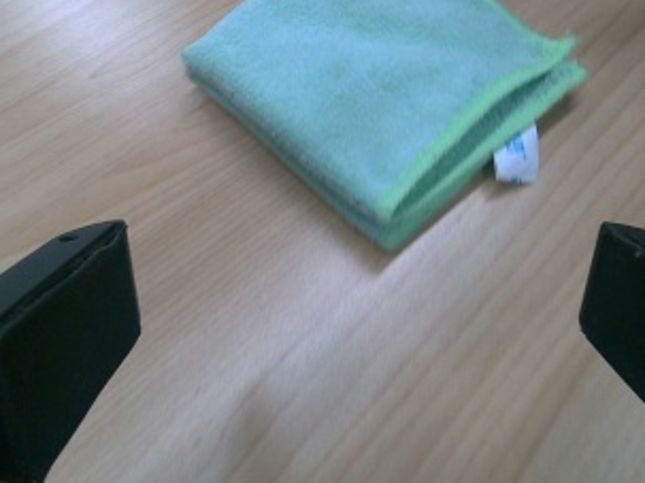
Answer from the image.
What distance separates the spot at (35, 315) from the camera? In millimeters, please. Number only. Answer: 62
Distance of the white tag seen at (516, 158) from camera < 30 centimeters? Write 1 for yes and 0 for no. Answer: 1
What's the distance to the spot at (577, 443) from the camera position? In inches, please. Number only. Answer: 5.4
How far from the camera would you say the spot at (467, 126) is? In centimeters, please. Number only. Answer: 16.4
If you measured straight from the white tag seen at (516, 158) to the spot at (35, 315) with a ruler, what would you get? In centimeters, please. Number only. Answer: 16.5
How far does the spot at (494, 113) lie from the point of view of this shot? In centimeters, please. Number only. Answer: 17.5
